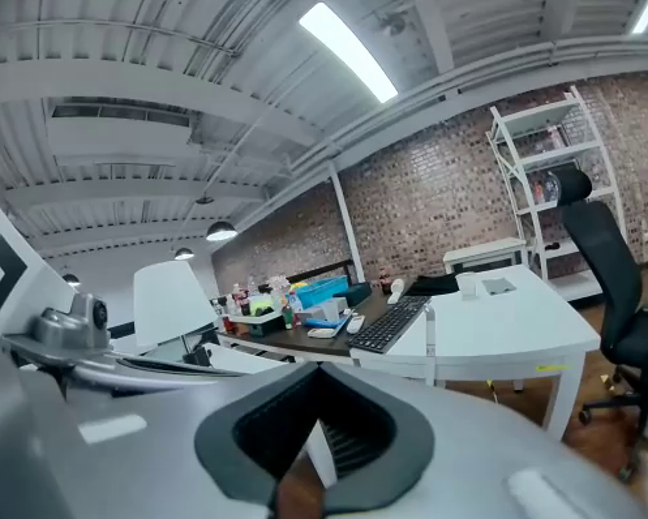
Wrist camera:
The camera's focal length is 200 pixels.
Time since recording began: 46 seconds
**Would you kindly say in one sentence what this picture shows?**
It shows an office-like room with cluttered desks, a white shelf and a black chair, seen from just behind a gripper.

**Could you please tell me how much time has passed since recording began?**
46 seconds have passed since recording began.

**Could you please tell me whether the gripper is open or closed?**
The gripper's dark tips appear to meet at the far end, so it looks closed.

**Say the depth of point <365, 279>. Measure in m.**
2.91 m

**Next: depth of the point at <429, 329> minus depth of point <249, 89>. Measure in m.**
-1.25 m

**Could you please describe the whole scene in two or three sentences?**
The photo is a wide-angle view of an indoor workspace with a brick wall and a white ceiling with exposed beams and pipes. Desks in the middle hold a black keyboard, a blue box-like item and assorted clutter, while a white shelving unit and a black office chair stand on the right. Part of a gripper with dark tips fills the bottom of the view.

